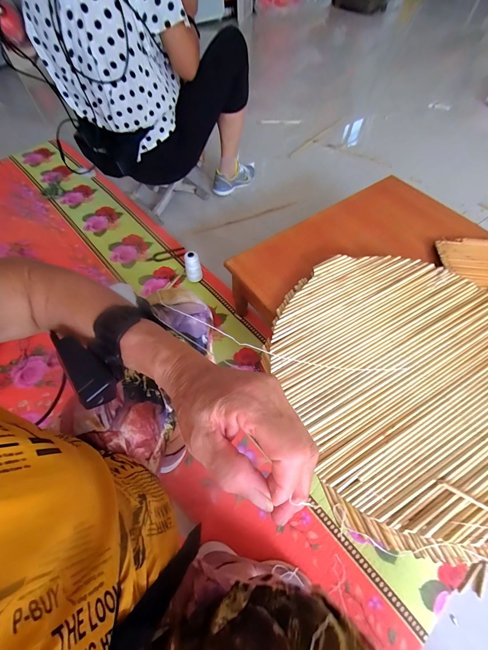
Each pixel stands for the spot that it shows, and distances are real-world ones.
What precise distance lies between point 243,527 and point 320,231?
76.2 cm

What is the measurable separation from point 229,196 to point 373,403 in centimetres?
101.3

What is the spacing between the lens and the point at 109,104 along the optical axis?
2.287 ft

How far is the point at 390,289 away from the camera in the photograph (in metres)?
0.62

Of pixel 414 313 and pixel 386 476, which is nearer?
pixel 386 476

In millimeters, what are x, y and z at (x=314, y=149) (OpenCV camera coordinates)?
(345, -855, 1369)

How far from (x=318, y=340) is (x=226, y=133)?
2.745 feet

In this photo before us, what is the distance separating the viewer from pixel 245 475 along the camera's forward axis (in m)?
0.15

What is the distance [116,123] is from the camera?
74.2cm

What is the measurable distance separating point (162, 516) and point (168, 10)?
1084 millimetres

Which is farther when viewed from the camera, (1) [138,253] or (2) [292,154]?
(2) [292,154]

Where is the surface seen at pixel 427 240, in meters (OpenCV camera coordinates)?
(0.495, -0.223, 0.732)

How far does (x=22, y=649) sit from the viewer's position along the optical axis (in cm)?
15.2

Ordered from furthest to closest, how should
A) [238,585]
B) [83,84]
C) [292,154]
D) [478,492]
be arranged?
1. [292,154]
2. [83,84]
3. [478,492]
4. [238,585]

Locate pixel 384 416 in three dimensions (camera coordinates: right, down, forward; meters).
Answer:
(0.261, 0.174, 0.477)

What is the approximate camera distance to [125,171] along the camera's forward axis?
34.63 inches

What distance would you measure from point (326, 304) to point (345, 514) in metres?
0.41

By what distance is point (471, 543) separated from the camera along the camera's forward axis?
0.38 meters

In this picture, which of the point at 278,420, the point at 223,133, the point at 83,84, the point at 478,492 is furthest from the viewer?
the point at 223,133

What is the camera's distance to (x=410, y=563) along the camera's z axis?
52.9cm

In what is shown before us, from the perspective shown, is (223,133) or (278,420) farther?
(223,133)

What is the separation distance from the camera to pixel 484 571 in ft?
1.74

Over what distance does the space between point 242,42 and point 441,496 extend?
4.231 ft
